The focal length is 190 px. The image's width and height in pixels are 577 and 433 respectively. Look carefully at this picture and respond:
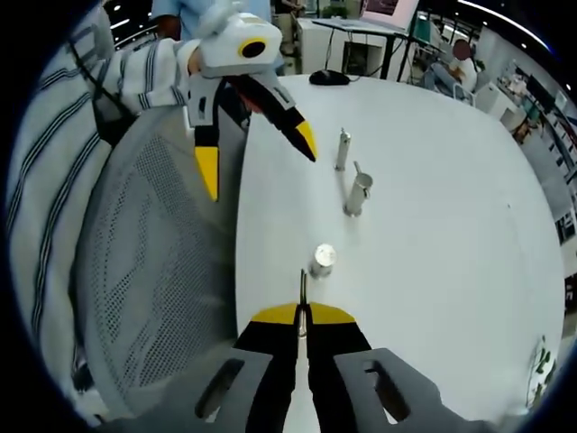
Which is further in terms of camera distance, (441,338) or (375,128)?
(375,128)

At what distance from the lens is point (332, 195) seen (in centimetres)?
25.7

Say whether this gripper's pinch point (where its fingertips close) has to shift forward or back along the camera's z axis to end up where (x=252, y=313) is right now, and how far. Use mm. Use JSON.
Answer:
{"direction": "forward", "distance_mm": 68}

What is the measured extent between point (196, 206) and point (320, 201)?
0.167 m

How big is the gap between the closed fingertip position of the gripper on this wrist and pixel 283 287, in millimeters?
85

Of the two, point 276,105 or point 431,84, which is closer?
point 276,105

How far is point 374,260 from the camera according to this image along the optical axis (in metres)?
0.215

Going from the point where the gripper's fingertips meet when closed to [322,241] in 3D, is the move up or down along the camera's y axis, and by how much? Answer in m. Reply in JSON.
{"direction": "up", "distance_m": 0.035}

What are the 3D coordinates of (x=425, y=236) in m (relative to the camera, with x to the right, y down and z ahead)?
(0.179, 0.025, 0.224)

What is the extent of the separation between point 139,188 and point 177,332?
0.554 feet

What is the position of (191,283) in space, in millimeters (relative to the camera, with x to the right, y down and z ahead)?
(-134, 81, 201)

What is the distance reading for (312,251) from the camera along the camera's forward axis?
0.736 ft

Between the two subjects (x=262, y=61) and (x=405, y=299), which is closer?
(x=262, y=61)

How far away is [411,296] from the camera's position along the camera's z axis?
0.192m

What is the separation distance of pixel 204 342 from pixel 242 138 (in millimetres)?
335

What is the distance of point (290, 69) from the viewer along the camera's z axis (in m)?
2.013

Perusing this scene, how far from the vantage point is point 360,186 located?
0.188 m

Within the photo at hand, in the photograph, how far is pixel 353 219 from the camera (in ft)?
0.788

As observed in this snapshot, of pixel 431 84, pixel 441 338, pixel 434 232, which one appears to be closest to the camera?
pixel 441 338

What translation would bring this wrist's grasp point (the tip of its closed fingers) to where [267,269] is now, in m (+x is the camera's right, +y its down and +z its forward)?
(-0.041, -0.003, 0.091)

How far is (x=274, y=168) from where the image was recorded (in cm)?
28.2

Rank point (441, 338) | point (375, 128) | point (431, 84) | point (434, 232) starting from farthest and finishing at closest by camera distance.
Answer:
point (431, 84) → point (375, 128) → point (434, 232) → point (441, 338)

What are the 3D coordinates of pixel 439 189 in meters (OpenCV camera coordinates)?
(0.240, -0.050, 0.257)

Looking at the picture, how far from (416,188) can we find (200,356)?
389mm

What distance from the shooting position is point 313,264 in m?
0.199

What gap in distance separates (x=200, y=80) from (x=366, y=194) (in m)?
0.201

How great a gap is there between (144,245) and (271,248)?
153 mm
